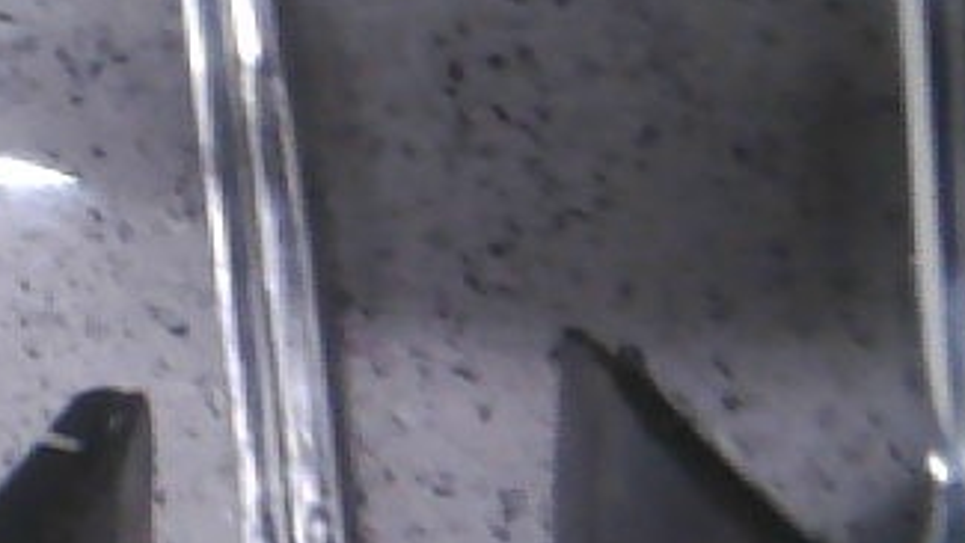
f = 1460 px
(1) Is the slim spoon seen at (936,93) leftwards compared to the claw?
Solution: no
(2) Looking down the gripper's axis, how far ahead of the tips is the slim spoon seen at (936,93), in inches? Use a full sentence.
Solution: The remaining forward travel before the fingers are even with the slim spoon seen at (936,93) is 2.1 inches.
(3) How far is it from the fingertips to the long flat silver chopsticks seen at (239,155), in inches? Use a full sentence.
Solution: Right now, the long flat silver chopsticks seen at (239,155) is 2.1 inches from the gripper tips.
